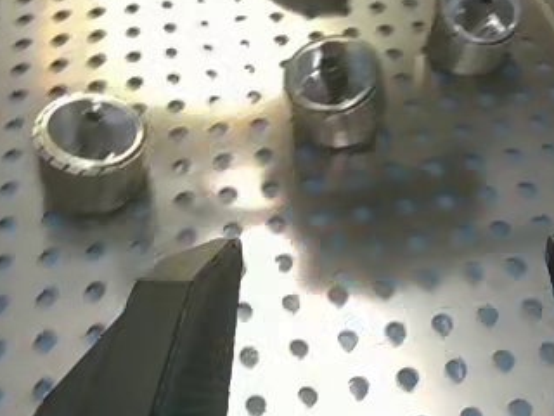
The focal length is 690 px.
Between the point at <224, 7> and the point at <334, 342>, the lens is nearest to the point at <334, 342>.
Between the point at <7, 382> and the point at <357, 44>, the lens is nearest to the point at <7, 382>.
The point at <4, 231> has a depth from the camera of 231 mm.
The distance between the camera and the point at <331, 229> comes out to 226 mm.
The straight-line distance between the point at <516, 300> and the point at <224, 7> is 171 mm.
The 3D distance between the point at <7, 382> and the point at <357, 44> comes to 159 mm.
Measured point to point, the point at <331, 229> and the point at <4, 231> are 109 mm apart.
